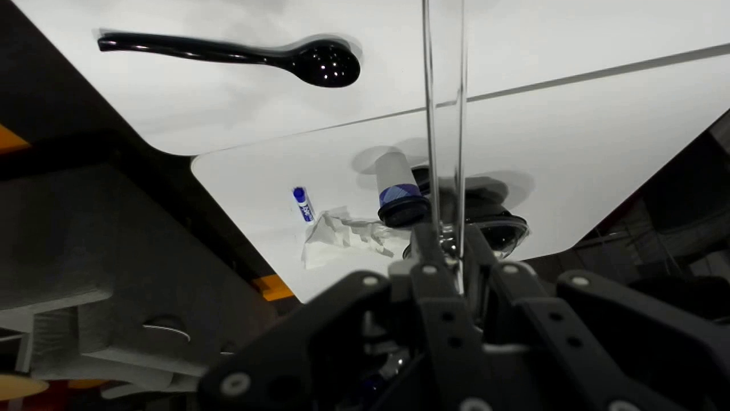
Query: Depth reading at the spot at pixel (592,278) in m? Tell me briefly.
Result: 0.12 m or so.
Query: Please estimate how far the spot at pixel (243,302) lies from the spot at pixel (201,318). Measure in m. Tell me briefly.
Result: Looks like 0.86 m.
Query: Using depth, how far is the spot at pixel (592,278) from the spot at pixel (288,47) in m? Tell me briefly.
Result: Somewhere around 0.40 m.
Query: Depth estimate for the spot at pixel (243,302), please. Measure in m. Tell me briefly.
Result: Roughly 2.83 m.
Query: What's the camera's distance to the spot at pixel (172,289) in m? Tell me briefly.
Result: Roughly 1.75 m from the viewpoint.
Query: So which is further, the spot at pixel (288,47) or the spot at pixel (509,92)? Tell me briefly.
Result: The spot at pixel (509,92) lies farther out.
Query: Between the spot at pixel (8,140) and the spot at pixel (201,318), what's closest to the camera? Tell me briefly.
Result: The spot at pixel (8,140) sits closer.
